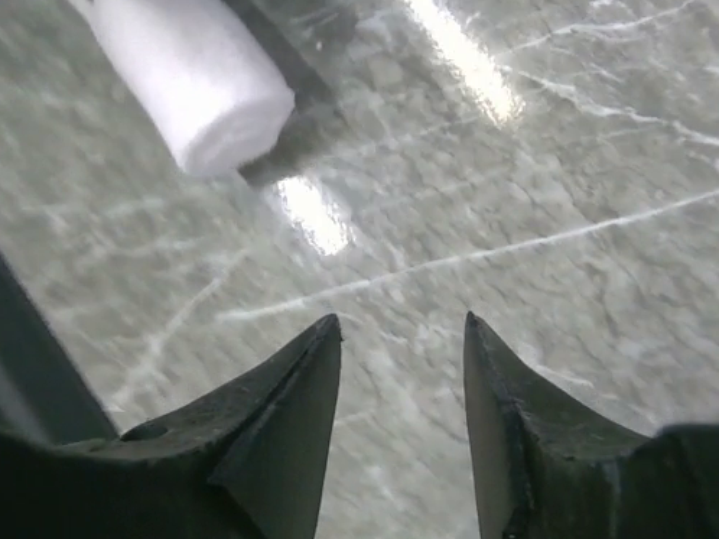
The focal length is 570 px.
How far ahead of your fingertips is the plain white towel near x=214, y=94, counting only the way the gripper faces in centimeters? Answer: 15.0 cm
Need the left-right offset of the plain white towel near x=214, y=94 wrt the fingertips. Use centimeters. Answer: left by 9.4 cm
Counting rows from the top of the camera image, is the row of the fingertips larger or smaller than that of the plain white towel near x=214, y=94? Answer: larger
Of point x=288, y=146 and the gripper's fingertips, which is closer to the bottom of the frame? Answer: the gripper's fingertips
